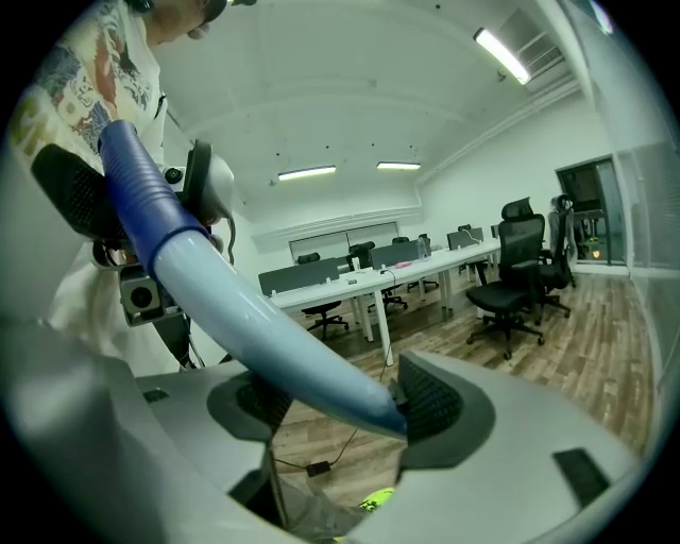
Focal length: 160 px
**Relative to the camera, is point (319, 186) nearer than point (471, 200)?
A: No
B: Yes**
A

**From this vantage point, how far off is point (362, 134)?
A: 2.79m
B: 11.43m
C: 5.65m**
A

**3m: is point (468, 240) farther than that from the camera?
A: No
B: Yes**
A

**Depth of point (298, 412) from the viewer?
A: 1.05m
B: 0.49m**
A

